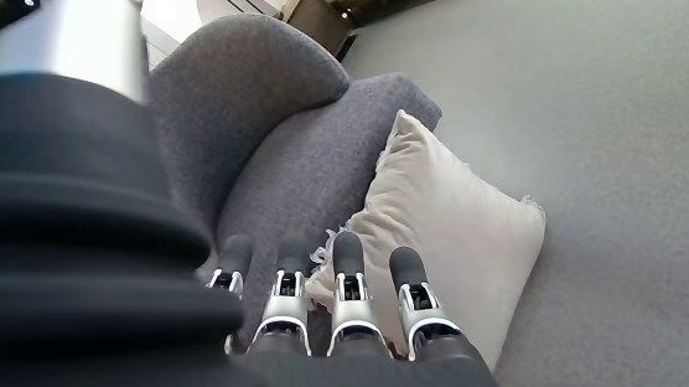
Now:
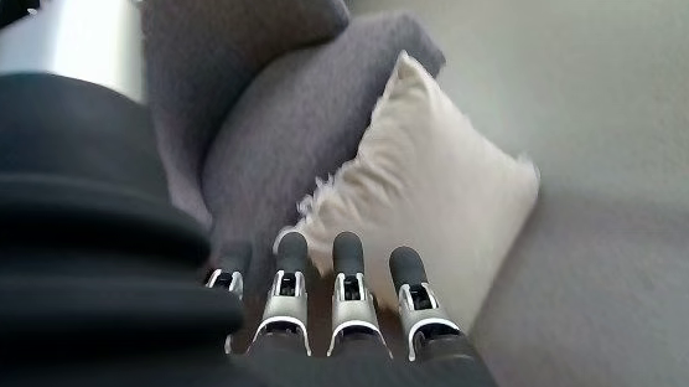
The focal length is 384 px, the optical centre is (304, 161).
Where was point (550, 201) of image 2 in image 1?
[558, 239]
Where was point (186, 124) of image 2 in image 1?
[202, 186]
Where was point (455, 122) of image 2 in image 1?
[454, 168]
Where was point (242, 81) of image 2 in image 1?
[253, 142]
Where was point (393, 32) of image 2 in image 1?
[390, 92]
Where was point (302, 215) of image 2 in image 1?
[316, 264]
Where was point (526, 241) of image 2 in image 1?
[540, 281]
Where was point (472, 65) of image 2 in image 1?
[469, 115]
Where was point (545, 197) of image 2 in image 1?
[553, 236]
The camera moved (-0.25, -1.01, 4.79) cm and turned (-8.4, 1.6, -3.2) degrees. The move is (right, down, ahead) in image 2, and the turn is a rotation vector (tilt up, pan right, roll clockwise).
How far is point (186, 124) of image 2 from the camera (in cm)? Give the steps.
In image 1: (202, 186)
Lens distortion: small
Corrected for the turn = (202, 186) rotated by (8.4, -1.6, 3.2) degrees = (190, 123)
Disparity in x = 190 - 186 = 4 px, too small to triangulate
Depth by eye ≈ 117.3 cm
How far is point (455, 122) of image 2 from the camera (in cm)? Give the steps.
In image 1: (454, 168)
Lens distortion: small
Corrected for the turn = (454, 168) rotated by (8.4, -1.6, 3.2) degrees = (444, 120)
Disparity in x = 444 - 455 = -11 px
Pixels from centre = 444 - 304 = 140 px
Depth = (focal length * move right - pixels from centre * move ahead) / disparity = (384 * (-0.25) - 140 * 4.79) / (-11) = (-96 - 670.6) / (-11) = -766.6 / (-11) = 69.7 cm
